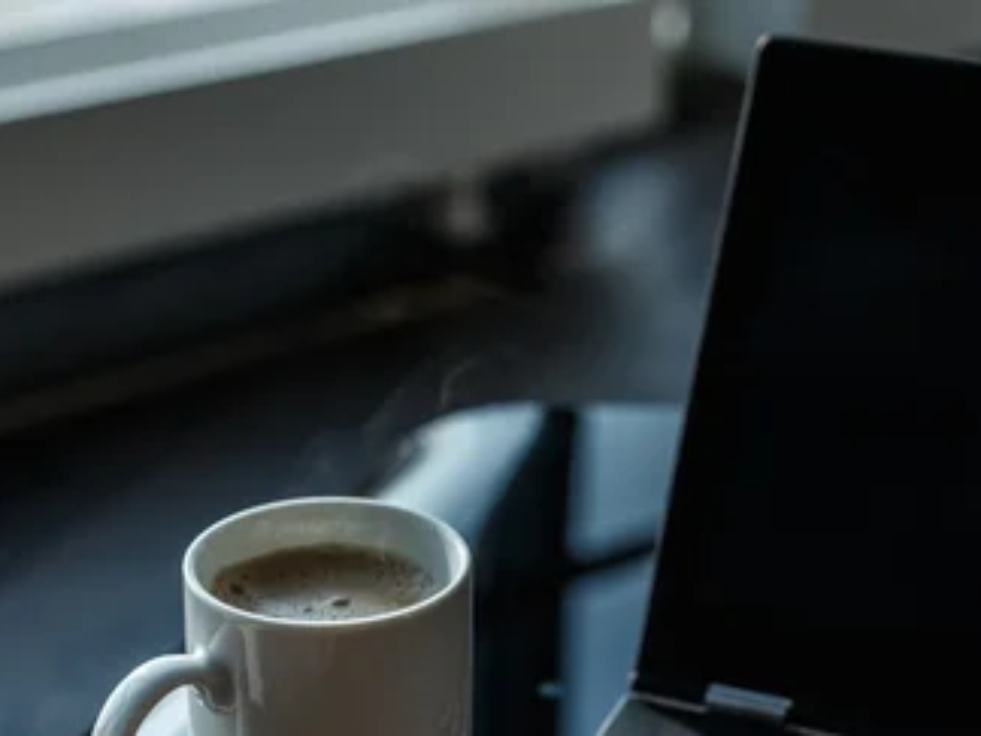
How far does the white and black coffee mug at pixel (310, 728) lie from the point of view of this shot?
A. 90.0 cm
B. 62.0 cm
A
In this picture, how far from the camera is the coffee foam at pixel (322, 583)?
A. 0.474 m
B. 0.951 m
B
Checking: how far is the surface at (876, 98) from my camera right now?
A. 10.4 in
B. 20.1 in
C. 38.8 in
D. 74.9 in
C
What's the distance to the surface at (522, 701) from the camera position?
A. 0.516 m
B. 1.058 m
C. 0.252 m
B
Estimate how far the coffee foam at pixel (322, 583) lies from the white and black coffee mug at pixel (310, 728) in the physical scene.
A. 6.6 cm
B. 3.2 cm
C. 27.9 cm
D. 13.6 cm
A
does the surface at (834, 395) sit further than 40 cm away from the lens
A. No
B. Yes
B
